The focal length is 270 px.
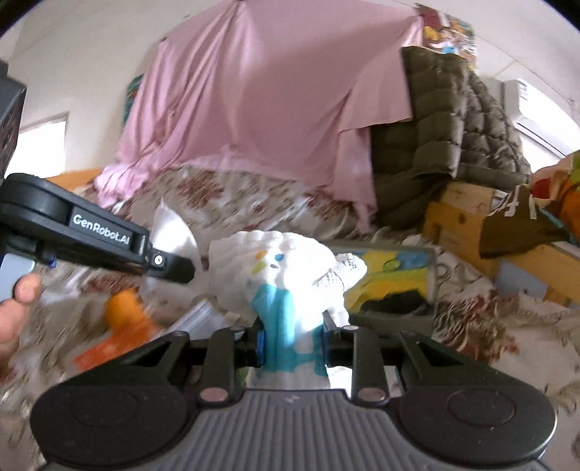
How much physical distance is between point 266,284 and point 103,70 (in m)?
1.640

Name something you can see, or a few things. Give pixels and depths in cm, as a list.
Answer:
- pink sheet [254,109]: 99.2 cm
- olive quilted jacket [446,138]: 55.6 cm

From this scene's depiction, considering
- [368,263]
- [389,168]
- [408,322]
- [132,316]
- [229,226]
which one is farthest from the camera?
[389,168]

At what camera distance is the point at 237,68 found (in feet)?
3.083

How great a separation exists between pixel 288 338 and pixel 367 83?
0.949m

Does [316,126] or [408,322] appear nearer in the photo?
[408,322]

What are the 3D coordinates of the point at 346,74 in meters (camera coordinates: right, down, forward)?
(0.228, -0.770, 0.968)

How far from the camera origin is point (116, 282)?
42.6 centimetres

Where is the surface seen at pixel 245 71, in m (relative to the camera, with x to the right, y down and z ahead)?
(-0.204, -0.770, 0.952)

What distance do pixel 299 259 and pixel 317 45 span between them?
49.02 inches

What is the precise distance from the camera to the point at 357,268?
15.5cm

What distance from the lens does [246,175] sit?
802 mm

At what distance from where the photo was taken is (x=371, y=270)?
50.8 centimetres

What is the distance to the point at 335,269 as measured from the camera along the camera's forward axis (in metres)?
0.150

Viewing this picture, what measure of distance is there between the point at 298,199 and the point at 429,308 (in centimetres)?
47.3

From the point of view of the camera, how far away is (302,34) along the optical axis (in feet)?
3.095

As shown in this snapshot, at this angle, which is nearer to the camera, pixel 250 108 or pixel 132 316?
pixel 132 316

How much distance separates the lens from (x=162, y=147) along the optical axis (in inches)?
38.10
